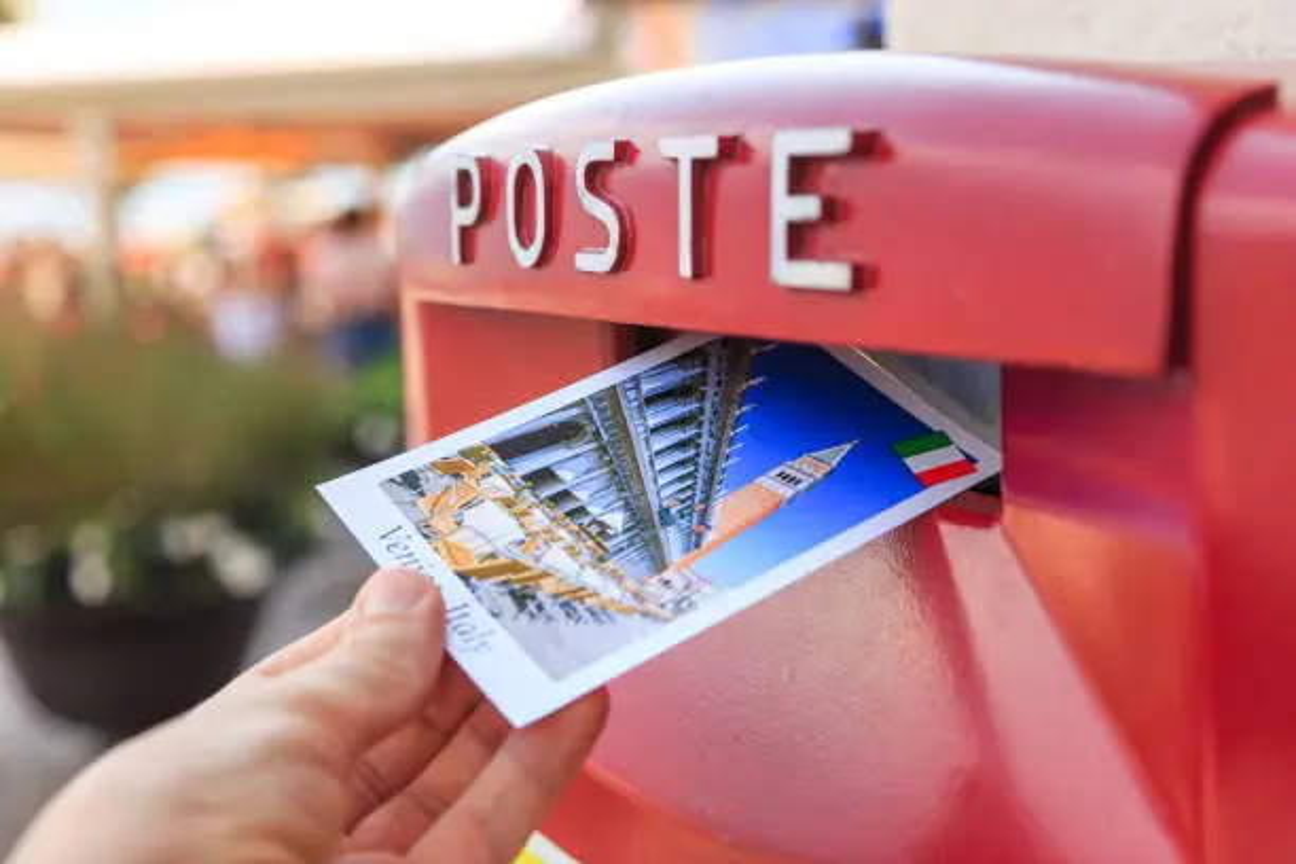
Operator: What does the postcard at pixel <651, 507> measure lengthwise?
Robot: 14 centimeters.
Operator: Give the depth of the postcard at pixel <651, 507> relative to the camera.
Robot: 49 centimeters.
